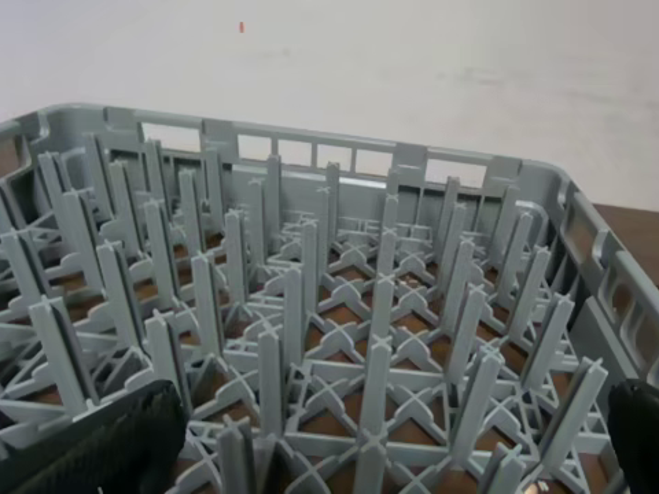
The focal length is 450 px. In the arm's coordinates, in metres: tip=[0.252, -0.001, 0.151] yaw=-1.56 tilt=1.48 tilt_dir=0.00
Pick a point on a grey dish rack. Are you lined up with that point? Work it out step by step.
Grey dish rack: pixel (363, 297)
Where the gripper would land if lowered straight down: below the image
Error right in the image ~ -0.003 m
Error up in the image ~ 0.235 m
Image right, in the arm's axes = (cos(yaw), sin(yaw)) = (cos(-1.56), sin(-1.56)) = (0.011, -1.000)
Image up, in the arm's axes = (-sin(yaw), cos(yaw)) = (1.000, 0.011)
Move = error right * image right + error up * image up = -0.003 * (0.011, -1.000) + 0.235 * (1.000, 0.011) = (0.235, 0.006) m
New position = tip + move = (0.252, -0.001) + (0.235, 0.006) = (0.487, 0.005) m
Distance to move = sqrt(0.235**2 + 0.006**2) = 0.235 m
Lined up (within 0.02 m)? 0.235 >= 0.02, so no
